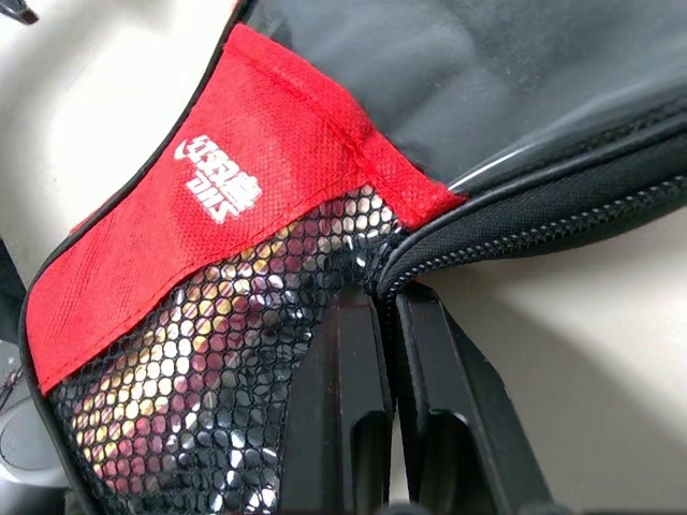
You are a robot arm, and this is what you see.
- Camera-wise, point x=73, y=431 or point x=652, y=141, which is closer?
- point x=652, y=141
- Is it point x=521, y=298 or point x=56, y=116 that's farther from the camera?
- point x=56, y=116
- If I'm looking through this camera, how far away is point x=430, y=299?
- 7.8 cm
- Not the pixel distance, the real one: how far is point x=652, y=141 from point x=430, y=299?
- 4.1 cm
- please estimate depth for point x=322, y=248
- 9.6 cm
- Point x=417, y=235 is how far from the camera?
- 8.2 cm
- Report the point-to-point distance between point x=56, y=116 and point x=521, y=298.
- 27.9 cm
